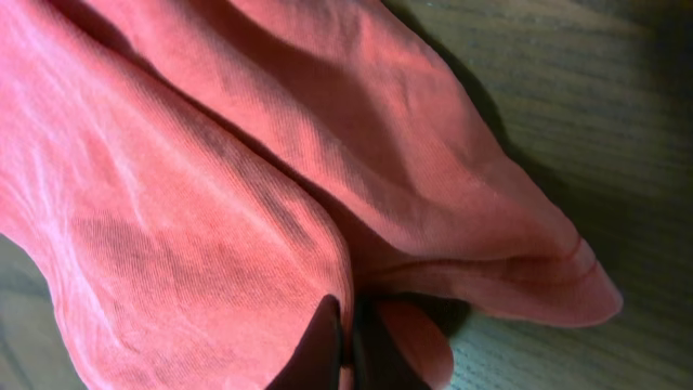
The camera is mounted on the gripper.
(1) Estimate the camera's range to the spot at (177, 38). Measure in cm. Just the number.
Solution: 12.6
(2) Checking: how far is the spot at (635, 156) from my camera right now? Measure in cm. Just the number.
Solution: 10.5
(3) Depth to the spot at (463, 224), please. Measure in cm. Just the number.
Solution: 10.7
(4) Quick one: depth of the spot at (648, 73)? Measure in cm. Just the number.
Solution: 10.5
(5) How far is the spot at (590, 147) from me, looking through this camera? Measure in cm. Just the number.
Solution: 10.9
